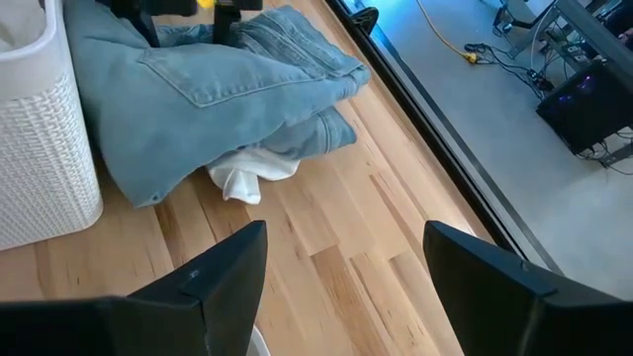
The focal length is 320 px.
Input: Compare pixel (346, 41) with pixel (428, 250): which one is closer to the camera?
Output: Pixel (428, 250).
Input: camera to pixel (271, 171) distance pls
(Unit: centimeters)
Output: 36.7 cm.
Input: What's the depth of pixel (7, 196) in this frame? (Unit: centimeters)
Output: 21.3 cm.
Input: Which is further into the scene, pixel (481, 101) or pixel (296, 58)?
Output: Pixel (481, 101).
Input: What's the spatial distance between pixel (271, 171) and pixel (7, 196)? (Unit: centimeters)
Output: 21.8 cm.
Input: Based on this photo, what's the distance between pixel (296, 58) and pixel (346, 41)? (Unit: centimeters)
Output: 27.7 cm.
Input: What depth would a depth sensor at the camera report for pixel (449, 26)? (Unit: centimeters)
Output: 268.9 cm.
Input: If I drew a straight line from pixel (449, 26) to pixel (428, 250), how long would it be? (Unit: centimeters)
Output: 307.5 cm.
